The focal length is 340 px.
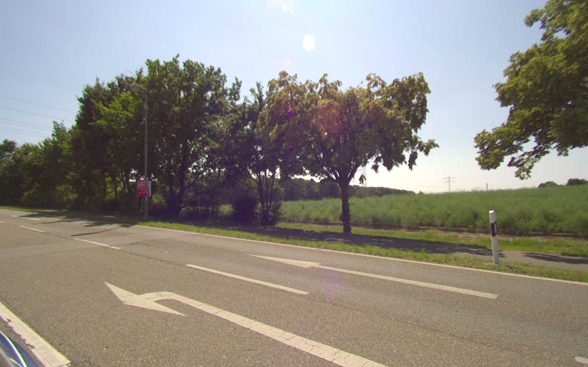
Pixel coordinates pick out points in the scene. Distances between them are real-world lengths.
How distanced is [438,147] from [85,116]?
26.0m

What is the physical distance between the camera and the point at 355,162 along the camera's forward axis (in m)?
14.6

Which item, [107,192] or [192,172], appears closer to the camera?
[192,172]

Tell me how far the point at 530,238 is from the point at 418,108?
27.2 feet

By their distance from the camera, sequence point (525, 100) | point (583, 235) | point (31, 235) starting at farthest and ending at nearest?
point (583, 235) → point (31, 235) → point (525, 100)

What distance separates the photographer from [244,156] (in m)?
17.7

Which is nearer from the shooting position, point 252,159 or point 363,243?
point 363,243

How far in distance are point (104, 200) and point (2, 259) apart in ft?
86.5

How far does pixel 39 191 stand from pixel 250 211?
39547mm

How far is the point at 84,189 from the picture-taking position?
34.0m

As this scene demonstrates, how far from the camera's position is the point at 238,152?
59.0 ft

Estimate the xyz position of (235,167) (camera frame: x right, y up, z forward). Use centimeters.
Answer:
(-311, 85, 1822)

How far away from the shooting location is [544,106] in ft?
33.2

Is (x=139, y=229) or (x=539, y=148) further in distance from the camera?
(x=139, y=229)

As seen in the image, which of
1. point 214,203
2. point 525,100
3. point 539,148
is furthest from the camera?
point 214,203

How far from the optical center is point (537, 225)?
16723 mm

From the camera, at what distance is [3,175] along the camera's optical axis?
147 feet

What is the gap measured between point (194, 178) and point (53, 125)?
23.3 m

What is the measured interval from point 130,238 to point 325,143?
385 inches

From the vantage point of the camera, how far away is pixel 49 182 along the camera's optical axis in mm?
41834

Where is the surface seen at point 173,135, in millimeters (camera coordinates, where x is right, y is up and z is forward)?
(-8010, 3123, 22673)

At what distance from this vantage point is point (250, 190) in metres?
23.7

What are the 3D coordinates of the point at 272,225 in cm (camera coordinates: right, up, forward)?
(-117, -224, 1859)
